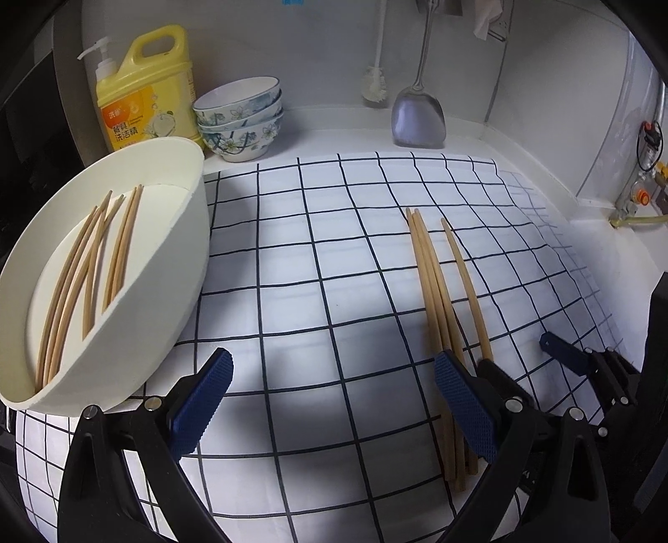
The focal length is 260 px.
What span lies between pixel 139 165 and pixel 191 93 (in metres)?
0.12

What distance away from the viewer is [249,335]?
16.2 centimetres

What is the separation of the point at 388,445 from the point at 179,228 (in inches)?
6.65

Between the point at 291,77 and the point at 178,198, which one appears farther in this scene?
the point at 291,77

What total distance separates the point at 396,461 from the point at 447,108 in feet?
1.77

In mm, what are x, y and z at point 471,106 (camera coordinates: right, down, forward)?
(280, -353, 379)

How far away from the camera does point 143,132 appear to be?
22.3 cm

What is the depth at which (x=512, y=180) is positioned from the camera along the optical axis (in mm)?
302

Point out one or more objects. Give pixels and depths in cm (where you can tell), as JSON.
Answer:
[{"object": "metal spatula", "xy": [418, 112], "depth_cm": 29.7}, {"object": "white oval bin", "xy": [167, 267], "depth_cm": 11.4}, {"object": "yellow detergent jug", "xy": [146, 87]}, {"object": "hanging brush", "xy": [376, 83], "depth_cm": 31.6}, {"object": "checked cloth", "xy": [326, 259], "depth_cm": 20.5}]

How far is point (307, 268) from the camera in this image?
19.9 cm

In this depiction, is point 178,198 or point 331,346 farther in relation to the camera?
point 178,198

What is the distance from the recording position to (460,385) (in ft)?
0.27

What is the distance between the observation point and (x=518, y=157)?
1.171 feet

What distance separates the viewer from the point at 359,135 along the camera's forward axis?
366 millimetres

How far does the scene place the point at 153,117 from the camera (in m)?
0.21

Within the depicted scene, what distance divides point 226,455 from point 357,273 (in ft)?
0.52

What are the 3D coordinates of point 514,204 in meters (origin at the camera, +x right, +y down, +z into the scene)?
(0.250, -0.105, 0.281)

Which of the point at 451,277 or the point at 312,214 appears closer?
the point at 451,277
